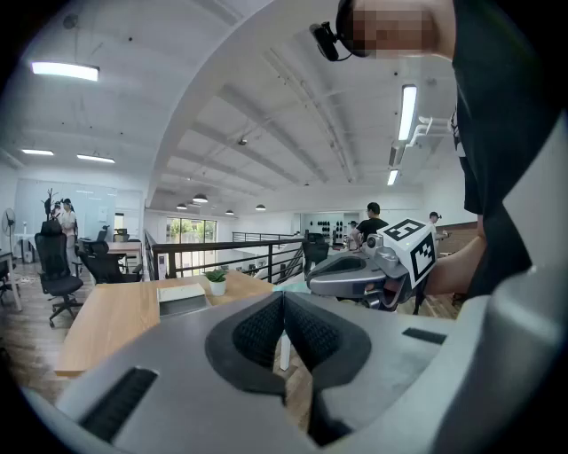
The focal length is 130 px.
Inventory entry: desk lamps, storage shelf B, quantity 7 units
Q: Can you tell how far the spot seen at (183,300) is from the camera? Tell me briefly.
A: Roughly 1.8 ft.
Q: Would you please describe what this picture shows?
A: This is a wide-angle view from a gripper in a bright, white-walled office with desks, black chairs, a dark railing and several people, one of whom stands close by on the right.
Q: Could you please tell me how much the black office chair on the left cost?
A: Sorry, the photo can't show that.
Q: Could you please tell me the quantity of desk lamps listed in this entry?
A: 7 units
Q: Which of point (353,172) and point (323,254) is at the front, depth-wise? Tell me briefly.
A: That would be point (323,254).
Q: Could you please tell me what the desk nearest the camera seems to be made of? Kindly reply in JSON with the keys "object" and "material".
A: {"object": "desk", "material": "wood"}
Q: Is point (386,192) further away from the camera than point (207,116)?
A: Yes.
Q: Can you tell me whether point (207,140) or the spot seen at (216,277) is closer to the camera? Tell me briefly.
A: Going with the spot seen at (216,277).
